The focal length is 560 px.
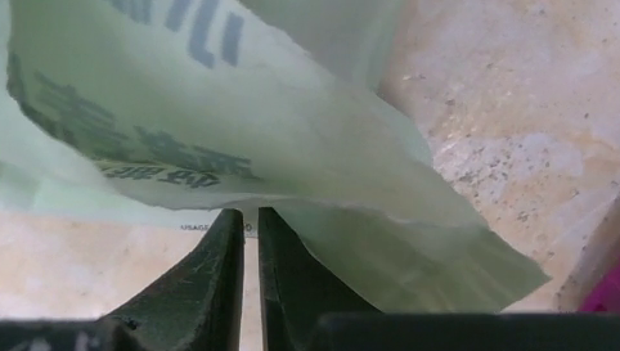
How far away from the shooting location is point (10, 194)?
0.160 metres

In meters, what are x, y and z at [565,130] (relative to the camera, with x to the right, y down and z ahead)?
(0.065, -0.012, 0.146)

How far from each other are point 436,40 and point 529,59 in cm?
2.3

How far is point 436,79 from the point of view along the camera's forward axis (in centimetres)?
14.4

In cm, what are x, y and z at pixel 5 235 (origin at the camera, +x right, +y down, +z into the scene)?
(-9.6, 1.9, 16.9)

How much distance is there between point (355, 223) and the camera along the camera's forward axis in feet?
0.394

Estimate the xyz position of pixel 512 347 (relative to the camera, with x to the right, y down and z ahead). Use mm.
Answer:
(12, 10, 35)

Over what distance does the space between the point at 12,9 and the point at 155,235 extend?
7.8 centimetres

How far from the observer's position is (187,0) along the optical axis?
4.32 inches

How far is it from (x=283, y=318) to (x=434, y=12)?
91mm

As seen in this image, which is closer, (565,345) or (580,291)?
(565,345)

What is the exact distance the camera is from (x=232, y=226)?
5.01 inches

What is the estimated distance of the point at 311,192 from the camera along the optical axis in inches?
4.74

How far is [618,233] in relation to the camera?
15.4cm

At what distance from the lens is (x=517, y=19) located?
13.8 centimetres

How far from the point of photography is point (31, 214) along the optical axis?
0.541 ft

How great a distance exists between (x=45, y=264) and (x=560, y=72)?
0.518 feet

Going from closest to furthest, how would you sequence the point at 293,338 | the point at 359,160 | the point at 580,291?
the point at 293,338 < the point at 359,160 < the point at 580,291

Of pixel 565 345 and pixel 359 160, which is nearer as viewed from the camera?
pixel 565 345

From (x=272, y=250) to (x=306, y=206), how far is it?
15 millimetres

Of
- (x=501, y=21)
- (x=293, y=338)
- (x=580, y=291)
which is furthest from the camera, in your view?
(x=580, y=291)

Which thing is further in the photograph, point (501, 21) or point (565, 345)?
point (501, 21)
